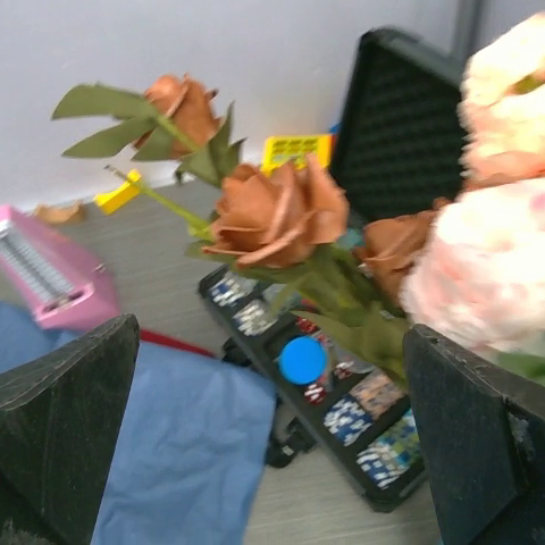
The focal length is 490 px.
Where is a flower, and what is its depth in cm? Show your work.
Pixel: (283, 212)
Opposite edges: (268, 177), (281, 267)
Size in pixels = √((281 - 268)² + (267 - 177)²) = 91 px
Actual size ≈ 3.1 cm
Distance = focal length · actual size / size in pixels = 490 · 3.1 / 91 = 16.7 cm
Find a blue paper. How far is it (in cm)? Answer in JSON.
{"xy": [199, 413], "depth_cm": 54.0}
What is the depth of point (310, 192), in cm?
16.5
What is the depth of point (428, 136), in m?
0.512
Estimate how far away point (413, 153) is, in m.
0.535
